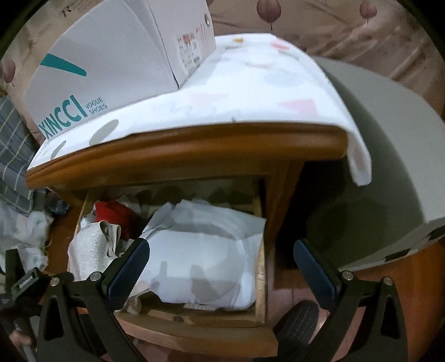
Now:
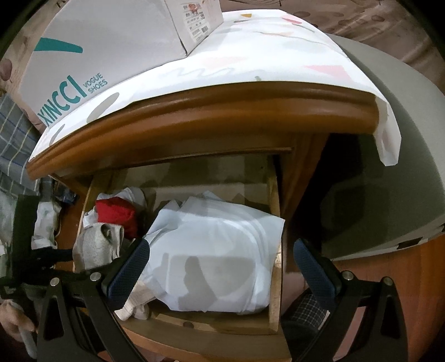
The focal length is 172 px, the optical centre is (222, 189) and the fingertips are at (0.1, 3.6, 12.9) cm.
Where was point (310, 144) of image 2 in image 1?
[288, 170]
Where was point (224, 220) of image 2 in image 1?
[212, 221]
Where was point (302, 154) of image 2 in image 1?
[281, 177]
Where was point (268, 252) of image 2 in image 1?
[252, 250]
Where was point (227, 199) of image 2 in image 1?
[215, 203]
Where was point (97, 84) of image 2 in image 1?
[98, 107]
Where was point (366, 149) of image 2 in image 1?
[346, 171]
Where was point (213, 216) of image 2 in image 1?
[202, 218]
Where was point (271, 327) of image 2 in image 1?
[258, 318]
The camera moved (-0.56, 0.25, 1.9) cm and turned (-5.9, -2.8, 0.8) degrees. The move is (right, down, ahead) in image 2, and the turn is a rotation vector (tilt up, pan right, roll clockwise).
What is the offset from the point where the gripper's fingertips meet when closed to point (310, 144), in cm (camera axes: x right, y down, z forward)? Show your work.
Same point in image 1: (288, 170)
Lens distortion: too large to triangulate
Depth by eye ≈ 12.4 cm
Right of the camera ≈ 7.2 cm
Down from the camera ≈ -3.6 cm
Offset = (right, down, depth) − fingertips = (7.2, -3.6, 12.4) − (0.1, 3.6, 12.9) = (7.1, -7.2, -0.5) cm
Would the fingertips close on that exact spot? no
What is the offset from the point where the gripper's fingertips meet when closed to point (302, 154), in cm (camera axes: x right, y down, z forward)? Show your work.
Same point in image 1: (281, 177)
Lens distortion: too large to triangulate
Depth by eye ≈ 14.0 cm
Right of the camera ≈ 7.1 cm
Down from the camera ≈ -3.1 cm
Offset = (right, down, depth) − fingertips = (7.1, -3.1, 14.0) − (0.1, 3.6, 12.9) = (7.0, -6.7, 1.1) cm
Would the fingertips close on that exact spot? no
